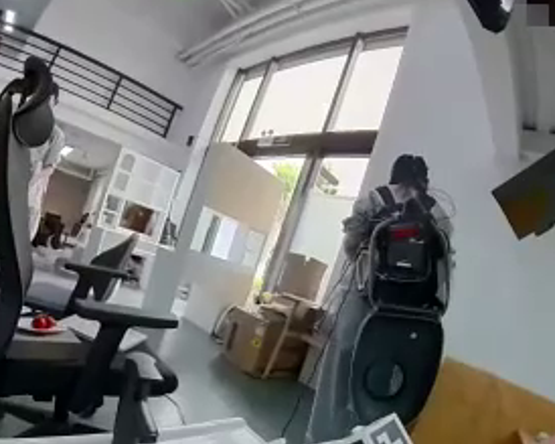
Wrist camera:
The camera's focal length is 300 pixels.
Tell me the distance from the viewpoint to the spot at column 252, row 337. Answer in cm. 240.9
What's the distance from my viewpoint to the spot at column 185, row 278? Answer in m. 3.001
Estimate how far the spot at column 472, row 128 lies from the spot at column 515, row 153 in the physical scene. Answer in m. 0.525
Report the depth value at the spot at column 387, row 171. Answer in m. 3.045
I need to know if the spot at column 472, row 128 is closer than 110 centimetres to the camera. No.
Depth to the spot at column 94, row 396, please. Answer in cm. 55.9
